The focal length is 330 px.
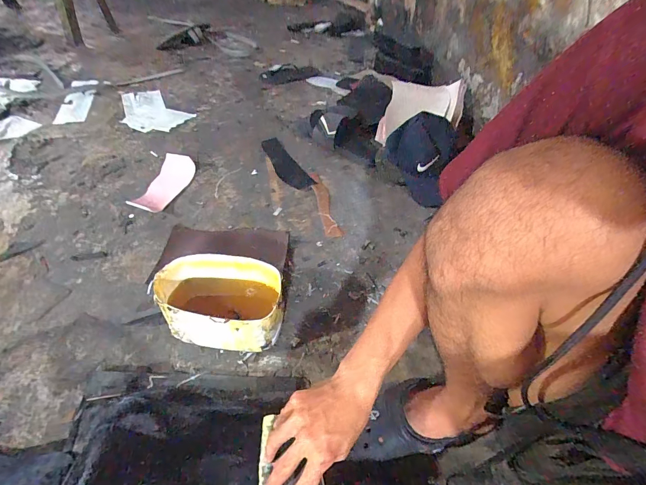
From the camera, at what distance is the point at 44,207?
0.80m

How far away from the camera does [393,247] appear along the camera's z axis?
787mm

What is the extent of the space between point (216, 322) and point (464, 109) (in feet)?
3.02

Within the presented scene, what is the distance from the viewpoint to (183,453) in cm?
44.4

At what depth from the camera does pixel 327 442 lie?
366 millimetres

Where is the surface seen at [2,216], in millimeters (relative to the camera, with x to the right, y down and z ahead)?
(-728, -60, 761)

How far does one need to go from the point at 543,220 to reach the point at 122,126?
1164 millimetres

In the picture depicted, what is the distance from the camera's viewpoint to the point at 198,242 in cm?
75.9

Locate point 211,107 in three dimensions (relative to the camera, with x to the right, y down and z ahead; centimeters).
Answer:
(-38.1, -45.9, 114.3)

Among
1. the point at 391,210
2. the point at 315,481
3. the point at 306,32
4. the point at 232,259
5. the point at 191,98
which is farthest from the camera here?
the point at 306,32

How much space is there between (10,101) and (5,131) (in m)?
0.15

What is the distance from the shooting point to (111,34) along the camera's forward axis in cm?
131.9

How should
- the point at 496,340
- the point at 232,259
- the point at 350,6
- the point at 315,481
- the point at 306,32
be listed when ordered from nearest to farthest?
the point at 496,340 < the point at 315,481 < the point at 232,259 < the point at 306,32 < the point at 350,6

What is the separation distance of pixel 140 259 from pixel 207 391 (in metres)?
0.34

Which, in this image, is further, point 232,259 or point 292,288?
point 292,288

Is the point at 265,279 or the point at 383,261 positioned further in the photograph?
the point at 383,261

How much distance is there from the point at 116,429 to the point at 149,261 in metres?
0.36

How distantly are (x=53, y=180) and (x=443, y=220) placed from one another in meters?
1.00

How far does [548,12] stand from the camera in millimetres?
734

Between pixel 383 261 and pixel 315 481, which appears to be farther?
pixel 383 261

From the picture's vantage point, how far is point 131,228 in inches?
31.04

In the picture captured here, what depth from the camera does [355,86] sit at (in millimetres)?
1287

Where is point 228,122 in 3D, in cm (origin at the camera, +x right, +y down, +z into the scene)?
(-31.2, -39.5, 109.9)
